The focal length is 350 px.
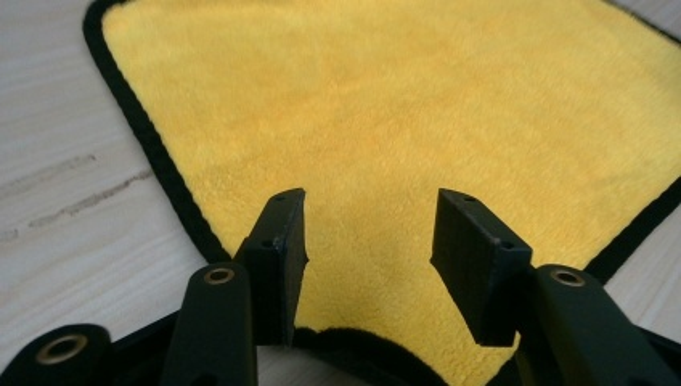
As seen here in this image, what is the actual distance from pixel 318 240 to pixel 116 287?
0.08 m

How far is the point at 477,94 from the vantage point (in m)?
0.22

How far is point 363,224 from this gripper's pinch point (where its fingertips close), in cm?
4.7

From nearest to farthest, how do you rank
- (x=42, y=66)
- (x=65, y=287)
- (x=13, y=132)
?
(x=65, y=287), (x=13, y=132), (x=42, y=66)

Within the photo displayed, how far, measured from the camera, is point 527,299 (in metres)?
0.07

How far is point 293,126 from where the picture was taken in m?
0.19

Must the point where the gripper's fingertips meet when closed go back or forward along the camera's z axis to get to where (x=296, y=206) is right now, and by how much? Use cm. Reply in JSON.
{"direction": "back", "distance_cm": 2.2}

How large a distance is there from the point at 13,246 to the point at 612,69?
35.8 centimetres

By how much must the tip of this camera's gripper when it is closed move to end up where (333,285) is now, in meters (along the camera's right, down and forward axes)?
(-0.013, 0.031, 0.030)

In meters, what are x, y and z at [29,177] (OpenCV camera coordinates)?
(-0.140, -0.007, 0.156)

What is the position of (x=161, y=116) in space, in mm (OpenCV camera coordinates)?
(-94, -40, 183)

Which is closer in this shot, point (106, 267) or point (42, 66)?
point (106, 267)

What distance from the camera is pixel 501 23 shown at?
264 mm

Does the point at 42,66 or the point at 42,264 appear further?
the point at 42,66

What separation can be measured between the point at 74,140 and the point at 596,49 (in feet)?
1.13

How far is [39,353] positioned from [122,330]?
8.3 cm

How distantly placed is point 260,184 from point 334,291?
0.06 m

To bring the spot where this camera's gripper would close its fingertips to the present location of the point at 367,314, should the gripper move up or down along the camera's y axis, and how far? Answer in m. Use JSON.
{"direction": "down", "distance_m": 0.041}

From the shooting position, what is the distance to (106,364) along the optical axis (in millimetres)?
55

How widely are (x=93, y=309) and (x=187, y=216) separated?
0.158 ft

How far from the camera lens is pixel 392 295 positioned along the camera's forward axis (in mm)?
144

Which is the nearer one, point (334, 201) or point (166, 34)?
point (334, 201)

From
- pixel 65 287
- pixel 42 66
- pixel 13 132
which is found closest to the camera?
pixel 65 287

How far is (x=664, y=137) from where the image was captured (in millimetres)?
211

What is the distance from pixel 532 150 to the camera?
0.20 meters

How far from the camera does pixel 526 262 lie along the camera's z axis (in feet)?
0.23

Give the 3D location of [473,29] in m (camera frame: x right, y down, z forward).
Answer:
(0.097, -0.120, 0.254)
